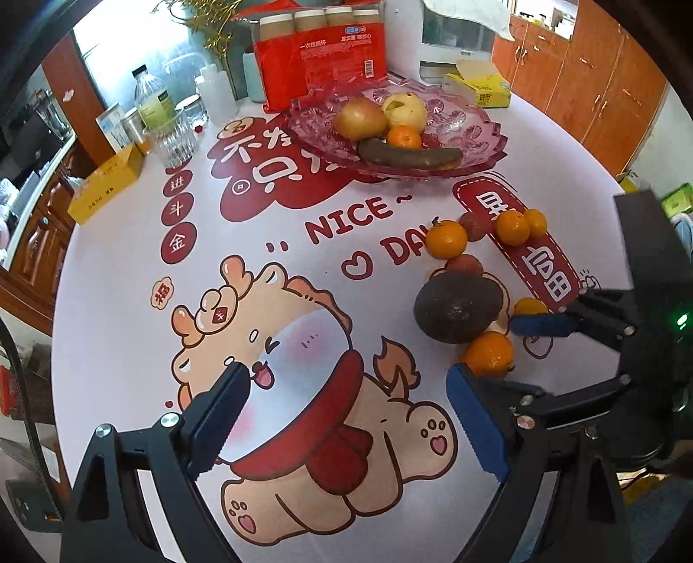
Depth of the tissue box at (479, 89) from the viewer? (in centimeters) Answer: I'd say 35.7 centimeters.
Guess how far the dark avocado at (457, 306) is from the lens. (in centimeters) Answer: 17.4 centimeters from the camera.
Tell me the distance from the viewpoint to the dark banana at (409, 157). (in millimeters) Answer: It's about 255 millimeters away.
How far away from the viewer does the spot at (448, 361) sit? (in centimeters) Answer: 20.4 centimeters from the camera.
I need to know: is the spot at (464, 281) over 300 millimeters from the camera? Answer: no
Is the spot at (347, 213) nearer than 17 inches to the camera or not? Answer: yes
